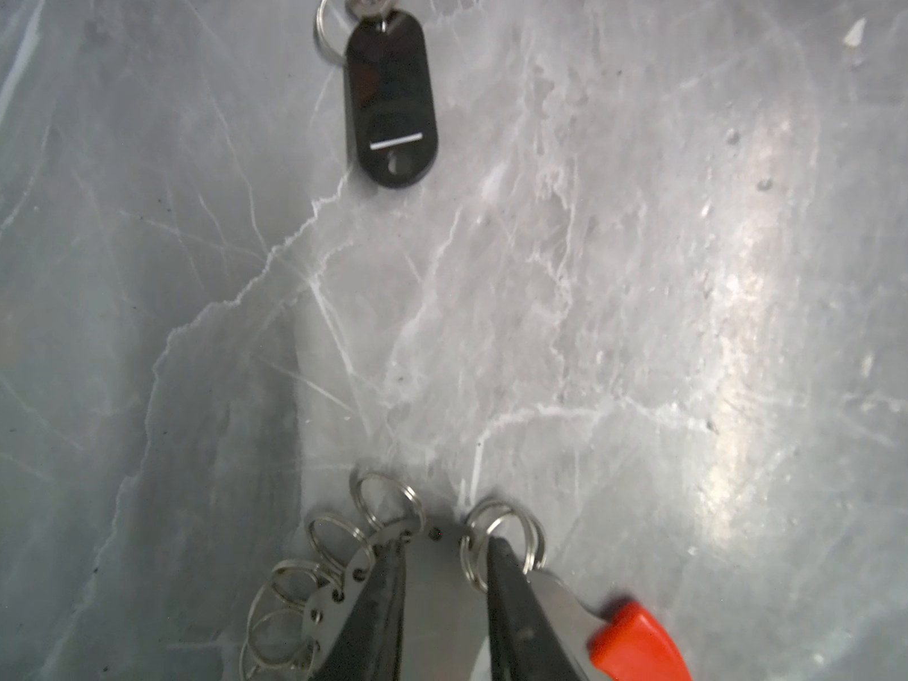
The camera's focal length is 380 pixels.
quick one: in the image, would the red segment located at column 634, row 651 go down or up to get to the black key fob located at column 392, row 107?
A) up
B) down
A) up
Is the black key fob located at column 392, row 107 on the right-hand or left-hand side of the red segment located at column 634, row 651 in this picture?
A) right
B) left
B) left
